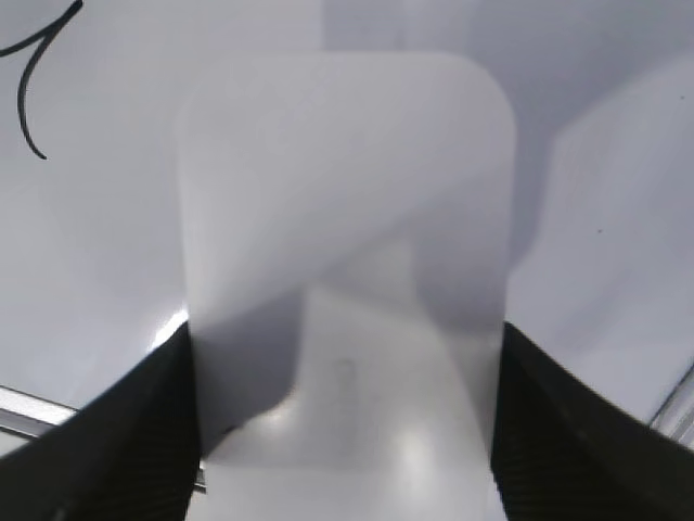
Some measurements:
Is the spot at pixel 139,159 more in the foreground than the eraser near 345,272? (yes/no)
No.

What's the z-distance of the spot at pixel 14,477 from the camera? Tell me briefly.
6.5cm, roughly.

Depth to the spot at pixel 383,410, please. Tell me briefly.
Roughly 10.9cm from the viewpoint.

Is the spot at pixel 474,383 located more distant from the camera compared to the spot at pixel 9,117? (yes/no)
No.

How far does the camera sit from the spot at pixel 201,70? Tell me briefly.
It's about 16.8cm away.

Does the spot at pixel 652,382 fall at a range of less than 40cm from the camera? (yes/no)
Yes.

